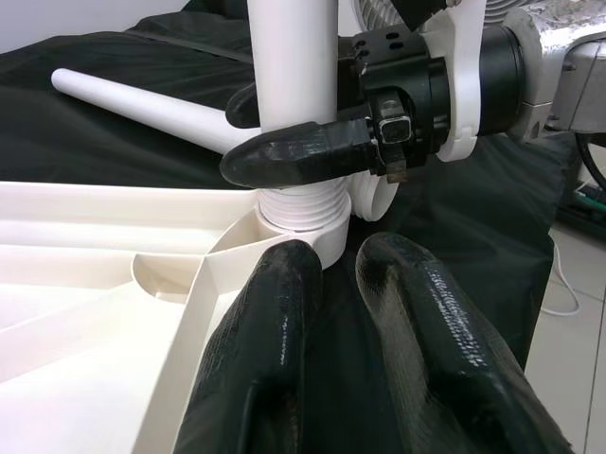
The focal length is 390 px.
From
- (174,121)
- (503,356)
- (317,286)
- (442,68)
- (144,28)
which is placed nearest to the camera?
(503,356)

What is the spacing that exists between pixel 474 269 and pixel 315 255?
16.3 cm

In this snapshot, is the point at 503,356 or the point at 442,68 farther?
the point at 442,68

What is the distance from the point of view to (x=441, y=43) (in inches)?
5.77

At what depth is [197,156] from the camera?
311 millimetres

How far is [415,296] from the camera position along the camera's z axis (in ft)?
0.223

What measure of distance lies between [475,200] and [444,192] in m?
0.022

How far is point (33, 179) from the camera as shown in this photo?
296 millimetres

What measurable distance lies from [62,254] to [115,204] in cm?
3.9

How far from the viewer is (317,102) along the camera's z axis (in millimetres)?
164

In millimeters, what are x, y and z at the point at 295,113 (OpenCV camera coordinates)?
(-5, -49, 165)

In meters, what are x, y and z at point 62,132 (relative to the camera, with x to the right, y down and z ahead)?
(-0.223, -0.086, 0.347)

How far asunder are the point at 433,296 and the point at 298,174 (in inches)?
4.03

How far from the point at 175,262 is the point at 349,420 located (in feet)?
0.366

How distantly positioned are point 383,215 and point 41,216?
216 mm

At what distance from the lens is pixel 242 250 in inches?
7.24

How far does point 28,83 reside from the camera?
418 mm

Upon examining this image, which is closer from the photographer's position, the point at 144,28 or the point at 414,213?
the point at 414,213

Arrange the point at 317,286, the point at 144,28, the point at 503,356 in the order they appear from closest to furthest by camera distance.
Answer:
the point at 503,356 → the point at 317,286 → the point at 144,28

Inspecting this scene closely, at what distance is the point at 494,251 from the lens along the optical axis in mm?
233

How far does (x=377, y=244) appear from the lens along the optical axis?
0.093 m

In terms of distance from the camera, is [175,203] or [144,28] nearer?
[175,203]

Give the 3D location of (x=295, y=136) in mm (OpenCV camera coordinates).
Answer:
(-5, -37, 158)
